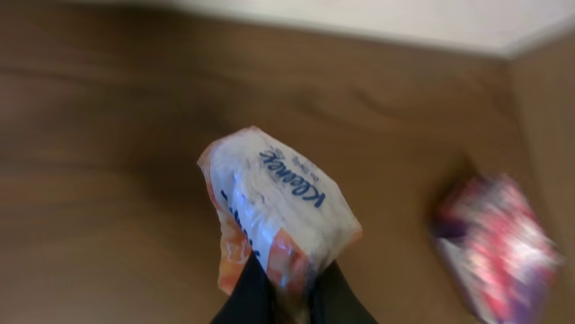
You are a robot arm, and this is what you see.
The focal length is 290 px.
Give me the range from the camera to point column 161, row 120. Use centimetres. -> About 21.1 cm.
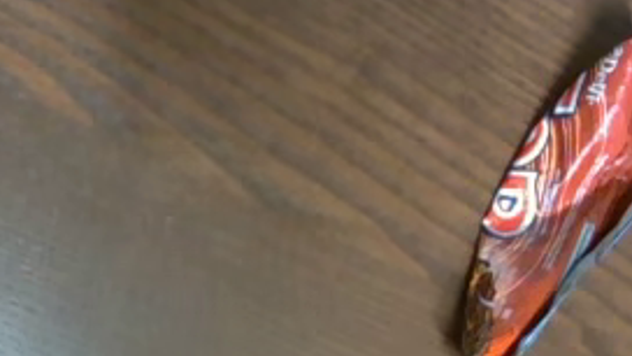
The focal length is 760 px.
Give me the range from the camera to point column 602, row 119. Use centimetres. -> About 34.1 cm.
